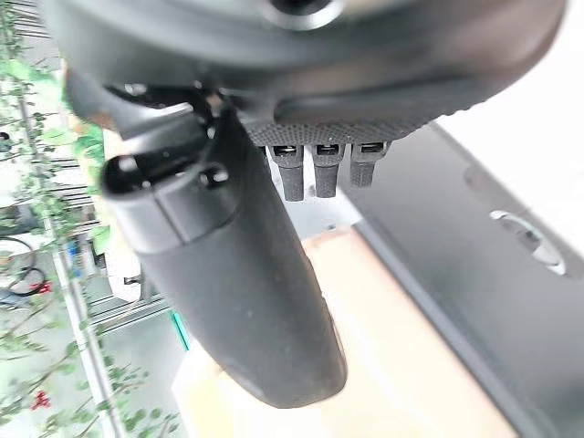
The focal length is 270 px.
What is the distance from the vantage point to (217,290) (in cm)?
6.6

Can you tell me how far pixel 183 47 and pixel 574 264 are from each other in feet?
2.010

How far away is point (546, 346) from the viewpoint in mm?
283

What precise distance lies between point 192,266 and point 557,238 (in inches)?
23.41

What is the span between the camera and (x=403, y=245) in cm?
29.8

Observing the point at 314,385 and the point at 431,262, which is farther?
the point at 431,262

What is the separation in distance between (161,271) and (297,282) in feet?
0.115

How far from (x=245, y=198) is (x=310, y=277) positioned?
0.035 m

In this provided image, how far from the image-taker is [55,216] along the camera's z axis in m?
0.961

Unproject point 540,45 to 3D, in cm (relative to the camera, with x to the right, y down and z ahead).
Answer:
(4.4, -3.2, 4.8)

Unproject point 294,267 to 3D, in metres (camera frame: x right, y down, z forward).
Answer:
(0.001, 0.011, 0.076)

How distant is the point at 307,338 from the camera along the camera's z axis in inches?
3.28

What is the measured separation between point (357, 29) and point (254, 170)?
33 millimetres

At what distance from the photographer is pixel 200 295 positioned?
2.59 inches

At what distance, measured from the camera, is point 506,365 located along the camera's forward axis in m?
0.245

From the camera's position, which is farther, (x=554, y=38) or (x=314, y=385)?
(x=314, y=385)

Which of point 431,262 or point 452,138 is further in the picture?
point 452,138

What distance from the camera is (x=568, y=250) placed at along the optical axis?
43.4cm

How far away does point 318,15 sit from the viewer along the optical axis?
4.0 cm

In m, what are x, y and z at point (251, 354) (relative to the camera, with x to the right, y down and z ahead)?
(-0.011, 0.036, 0.077)

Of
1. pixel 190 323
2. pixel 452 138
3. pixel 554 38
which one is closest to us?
pixel 554 38

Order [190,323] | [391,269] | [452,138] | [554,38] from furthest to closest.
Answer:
[452,138], [391,269], [190,323], [554,38]
